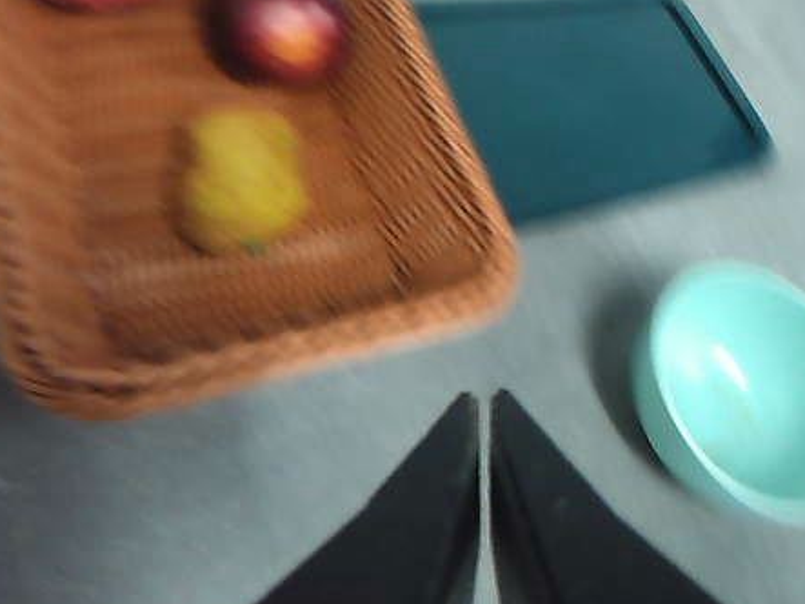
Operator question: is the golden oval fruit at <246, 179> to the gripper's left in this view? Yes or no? Yes.
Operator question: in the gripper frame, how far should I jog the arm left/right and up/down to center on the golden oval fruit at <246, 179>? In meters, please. Left: 0.099 meters, then down: 0.032 meters.
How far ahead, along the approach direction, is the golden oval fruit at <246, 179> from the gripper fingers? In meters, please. Approx. 0.216 meters.
